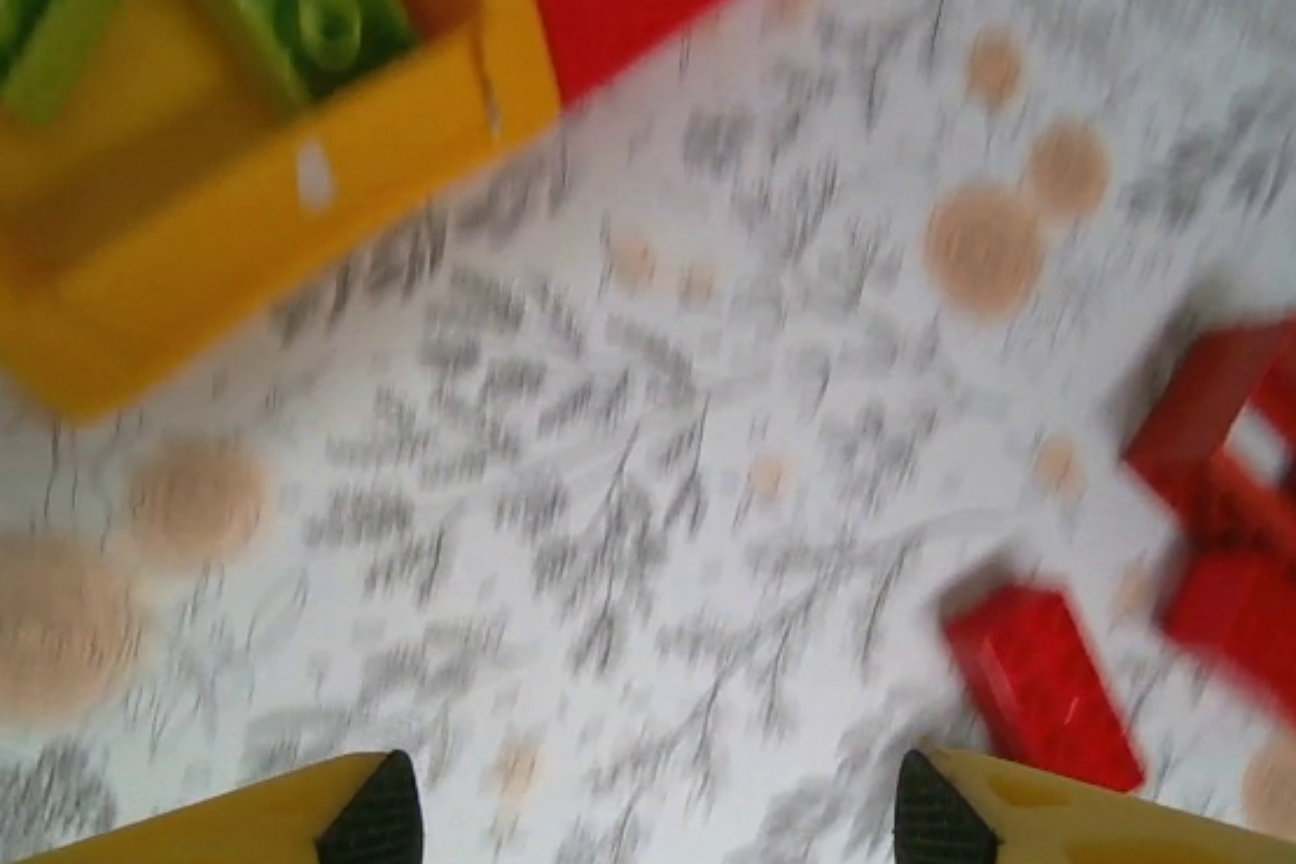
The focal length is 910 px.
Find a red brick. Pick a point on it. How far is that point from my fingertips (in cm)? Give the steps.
Where the fingertips would meet: at (658, 794), depth ≈ 9.4 cm
Red brick: at (1042, 683), depth ≈ 24.3 cm
Ahead = object depth − fingertip depth = 24.3 − 9.4 = 14.9 cm
Right of the fingertips ≈ 10.6 cm
Down from the fingertips ≈ 2.5 cm
Distance = √(ahead² + right² + down²) = √(14.9² + 10.6² + 2.5²) = 18.5 cm
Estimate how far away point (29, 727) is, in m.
0.195
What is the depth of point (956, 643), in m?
0.252
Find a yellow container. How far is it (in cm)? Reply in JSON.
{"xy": [237, 192], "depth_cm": 16.9}
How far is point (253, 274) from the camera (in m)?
0.180
